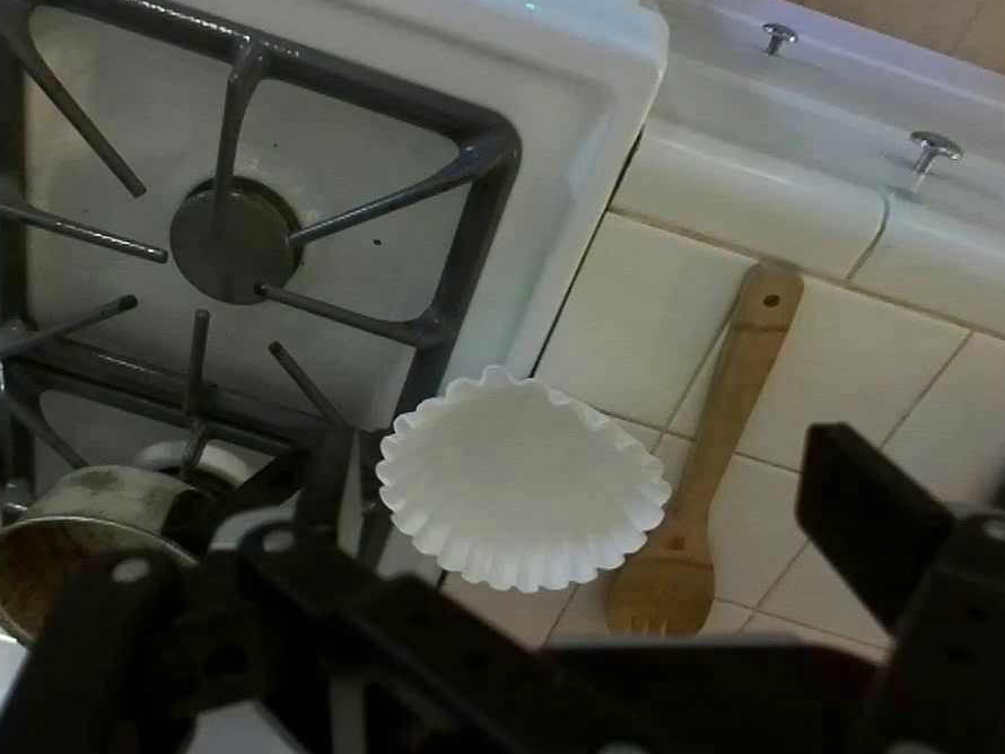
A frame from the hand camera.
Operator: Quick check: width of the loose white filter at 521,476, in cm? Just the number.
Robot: 14.8
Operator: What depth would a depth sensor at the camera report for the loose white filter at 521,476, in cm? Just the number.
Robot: 48.7
